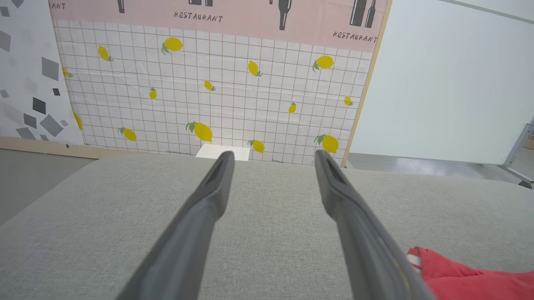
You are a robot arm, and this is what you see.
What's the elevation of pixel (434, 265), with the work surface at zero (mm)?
25

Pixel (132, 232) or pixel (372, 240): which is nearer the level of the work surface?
pixel (132, 232)

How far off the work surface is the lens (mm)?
218

